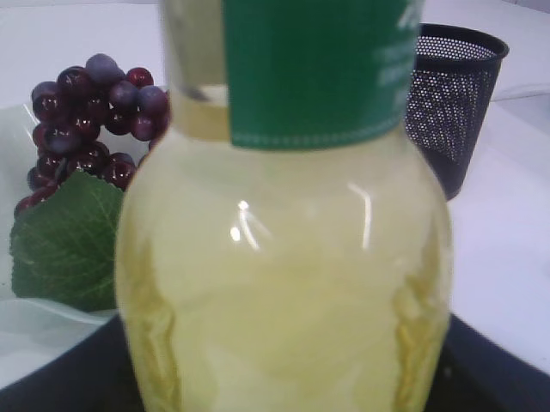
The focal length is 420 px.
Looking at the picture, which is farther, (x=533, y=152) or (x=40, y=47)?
(x=40, y=47)

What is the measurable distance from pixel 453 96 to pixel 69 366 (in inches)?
10.05

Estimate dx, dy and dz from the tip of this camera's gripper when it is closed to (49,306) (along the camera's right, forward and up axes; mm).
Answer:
(-108, 80, -22)

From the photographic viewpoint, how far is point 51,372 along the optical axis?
7.2cm

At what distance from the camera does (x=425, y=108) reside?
0.265 meters

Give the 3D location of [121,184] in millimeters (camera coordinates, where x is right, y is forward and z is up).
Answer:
(-85, 234, 4)

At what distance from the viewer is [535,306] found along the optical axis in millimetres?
230

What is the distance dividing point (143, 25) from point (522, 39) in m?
0.580

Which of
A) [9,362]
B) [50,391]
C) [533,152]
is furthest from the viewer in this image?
[533,152]

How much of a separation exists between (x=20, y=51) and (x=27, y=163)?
0.347 metres

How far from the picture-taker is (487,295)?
0.772 feet

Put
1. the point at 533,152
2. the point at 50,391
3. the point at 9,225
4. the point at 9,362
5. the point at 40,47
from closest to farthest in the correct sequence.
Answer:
1. the point at 50,391
2. the point at 9,362
3. the point at 9,225
4. the point at 533,152
5. the point at 40,47

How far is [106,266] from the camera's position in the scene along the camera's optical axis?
20.2 cm

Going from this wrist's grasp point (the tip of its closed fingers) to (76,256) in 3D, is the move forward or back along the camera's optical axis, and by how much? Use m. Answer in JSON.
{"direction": "forward", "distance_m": 0.077}

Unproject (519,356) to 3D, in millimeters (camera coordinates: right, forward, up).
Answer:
(117, 205, -79)

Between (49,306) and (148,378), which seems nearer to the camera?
(148,378)

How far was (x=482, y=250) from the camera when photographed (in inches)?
10.47

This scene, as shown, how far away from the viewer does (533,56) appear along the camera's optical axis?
0.579 meters

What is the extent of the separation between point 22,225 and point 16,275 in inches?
0.94

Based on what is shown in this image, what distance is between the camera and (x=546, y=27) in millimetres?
703

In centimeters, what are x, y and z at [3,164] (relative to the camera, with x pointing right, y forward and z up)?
(-17.5, 27.6, 1.8)

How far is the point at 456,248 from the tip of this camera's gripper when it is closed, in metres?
0.184

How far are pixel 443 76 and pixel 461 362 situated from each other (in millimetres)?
215

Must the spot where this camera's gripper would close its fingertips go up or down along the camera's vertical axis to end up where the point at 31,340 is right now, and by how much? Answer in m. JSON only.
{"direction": "down", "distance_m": 0.040}

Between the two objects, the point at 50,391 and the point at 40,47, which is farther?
the point at 40,47

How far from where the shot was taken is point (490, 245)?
0.882 feet

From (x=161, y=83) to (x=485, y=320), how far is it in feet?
1.289
